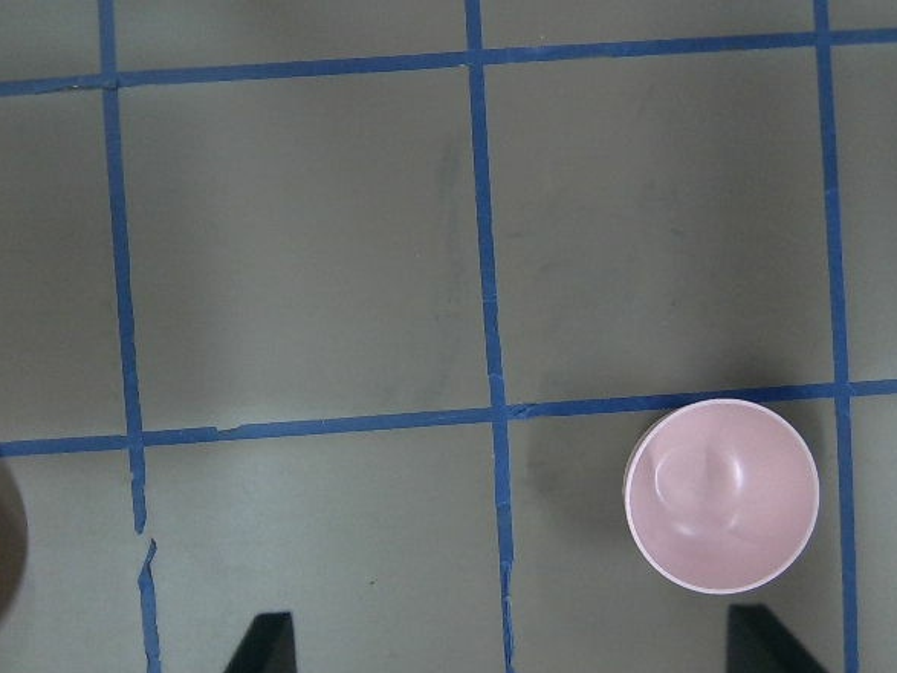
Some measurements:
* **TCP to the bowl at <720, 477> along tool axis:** 12.4 inches.
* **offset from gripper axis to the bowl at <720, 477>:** Right by 6.5 inches; down by 1.9 inches.
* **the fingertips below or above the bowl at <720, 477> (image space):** Below.
